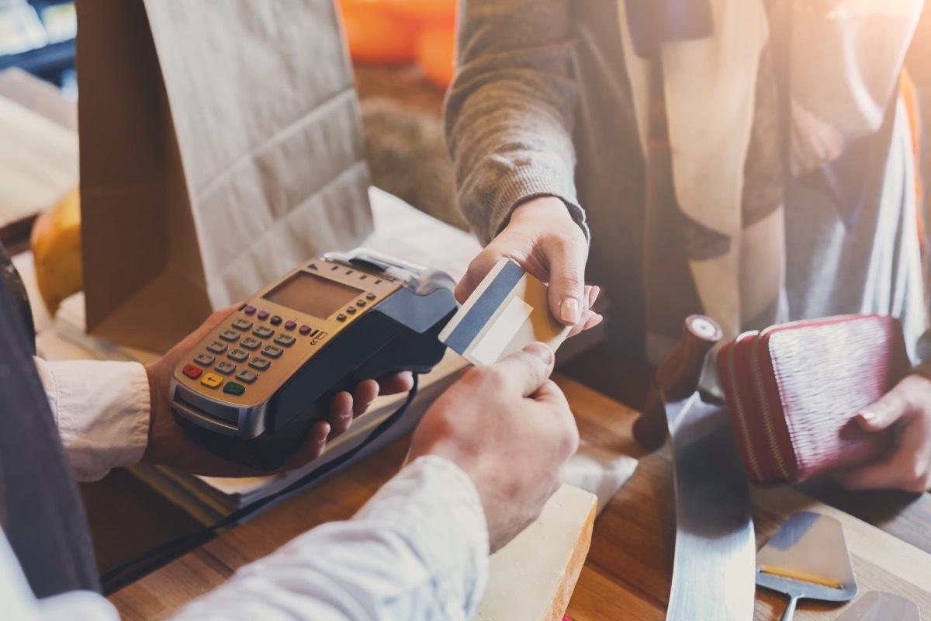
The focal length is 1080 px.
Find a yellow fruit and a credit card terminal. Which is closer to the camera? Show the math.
Yellow fruit: pixel (59, 251), depth ≈ 93.6 cm
Credit card terminal: pixel (306, 350), depth ≈ 64.0 cm
Compare the depths: 64.0 < 93.6
Answer: credit card terminal
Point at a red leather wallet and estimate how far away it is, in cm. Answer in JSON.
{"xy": [809, 393], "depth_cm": 67.8}
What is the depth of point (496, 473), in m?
0.54
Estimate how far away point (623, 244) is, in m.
0.91
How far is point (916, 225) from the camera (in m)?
0.85
